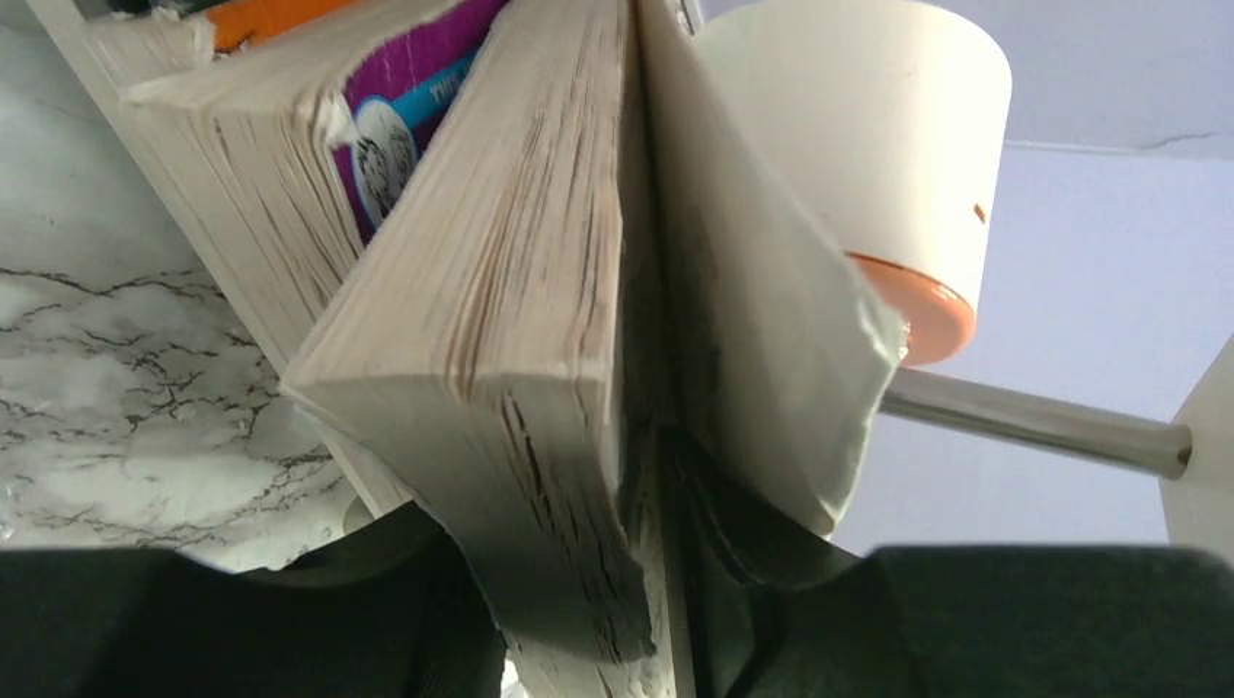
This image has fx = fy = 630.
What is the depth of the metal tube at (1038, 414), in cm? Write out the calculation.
Real size ≈ 2.3 cm
Endpoints: (1031, 446), (1043, 397)
Size in pixels = √((1043 - 1031)² + (446 - 397)²) = 50 px
Distance from the camera = focal length · real size / size in pixels = 630 · 2.3 / 50 = 29.0 cm
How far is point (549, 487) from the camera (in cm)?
7.6
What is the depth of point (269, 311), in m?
0.123
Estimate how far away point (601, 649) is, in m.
0.104
